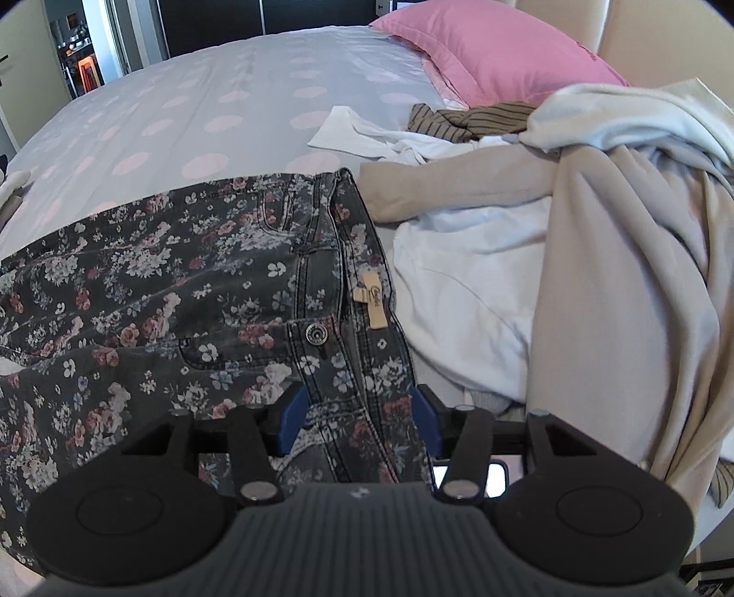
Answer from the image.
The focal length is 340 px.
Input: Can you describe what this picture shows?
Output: Dark floral jeans lie on a bed with a spotted cover, beside a heap of beige and white fabric and a pink pillow, with a black gripper in the foreground.
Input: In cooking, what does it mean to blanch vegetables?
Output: It means boiling them briefly and then cooling them quickly, usually in ice water.
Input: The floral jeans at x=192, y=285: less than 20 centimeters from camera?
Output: No
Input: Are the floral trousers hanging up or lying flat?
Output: They are lying flat.
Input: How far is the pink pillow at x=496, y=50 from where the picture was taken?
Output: 51.9 centimeters
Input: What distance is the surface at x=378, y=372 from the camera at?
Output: 25.0 centimeters
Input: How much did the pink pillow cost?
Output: I can't tell the pillow's price from the photo.
